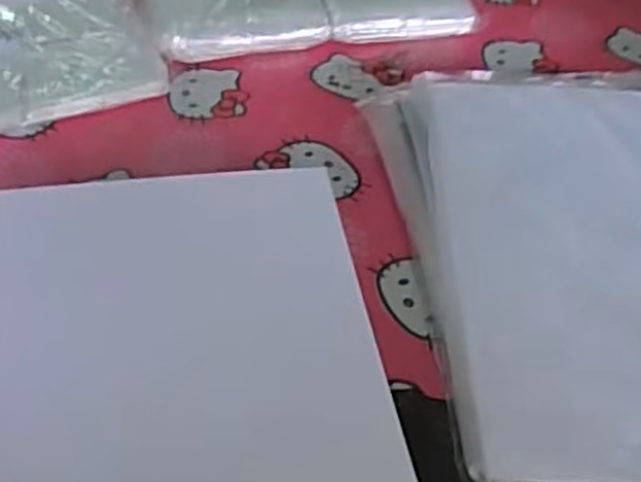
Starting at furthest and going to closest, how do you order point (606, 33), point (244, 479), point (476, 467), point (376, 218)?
point (606, 33)
point (376, 218)
point (244, 479)
point (476, 467)

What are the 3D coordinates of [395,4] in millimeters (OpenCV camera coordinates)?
(77, -244, 798)

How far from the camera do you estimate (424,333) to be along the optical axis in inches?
21.21

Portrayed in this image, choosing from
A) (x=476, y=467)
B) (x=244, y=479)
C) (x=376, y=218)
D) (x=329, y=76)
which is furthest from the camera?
(x=329, y=76)

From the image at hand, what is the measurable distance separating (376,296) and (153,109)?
0.291m

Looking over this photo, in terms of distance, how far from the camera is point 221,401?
1.597ft

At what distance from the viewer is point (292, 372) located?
50.1 cm

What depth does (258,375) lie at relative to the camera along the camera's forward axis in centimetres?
49.6

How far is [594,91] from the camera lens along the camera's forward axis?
2.253 ft

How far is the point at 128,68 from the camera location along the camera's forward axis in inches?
28.40

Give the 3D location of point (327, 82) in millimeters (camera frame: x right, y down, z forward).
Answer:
(7, -154, 747)

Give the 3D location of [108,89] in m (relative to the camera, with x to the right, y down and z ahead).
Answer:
(-0.197, -0.140, 0.705)

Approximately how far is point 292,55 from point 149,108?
0.532 feet

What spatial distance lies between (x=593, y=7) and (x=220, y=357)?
64.3 cm

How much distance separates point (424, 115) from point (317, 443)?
0.971 feet

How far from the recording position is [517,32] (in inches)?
32.76

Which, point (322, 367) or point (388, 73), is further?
point (388, 73)

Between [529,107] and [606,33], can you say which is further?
[606,33]

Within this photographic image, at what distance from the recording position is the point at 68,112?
2.237 ft

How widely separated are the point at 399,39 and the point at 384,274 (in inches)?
12.79

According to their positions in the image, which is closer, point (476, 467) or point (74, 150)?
point (476, 467)

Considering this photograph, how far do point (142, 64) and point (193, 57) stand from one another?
52 millimetres

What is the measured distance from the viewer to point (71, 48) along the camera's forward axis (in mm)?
724
